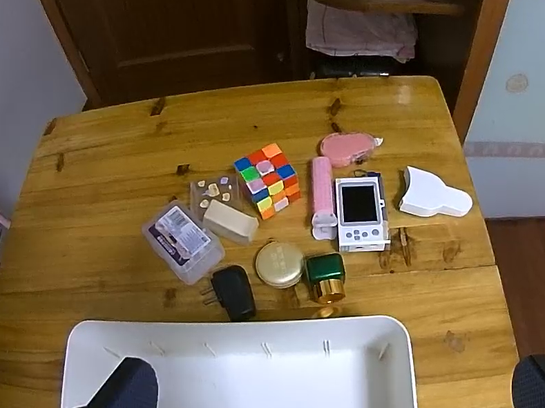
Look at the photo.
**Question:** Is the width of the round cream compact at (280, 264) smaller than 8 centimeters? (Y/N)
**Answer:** Y

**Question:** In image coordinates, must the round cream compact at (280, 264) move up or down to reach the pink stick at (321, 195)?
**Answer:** up

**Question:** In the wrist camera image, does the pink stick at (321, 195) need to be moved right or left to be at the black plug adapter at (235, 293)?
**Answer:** left

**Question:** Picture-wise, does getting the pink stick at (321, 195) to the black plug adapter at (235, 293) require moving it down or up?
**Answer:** down

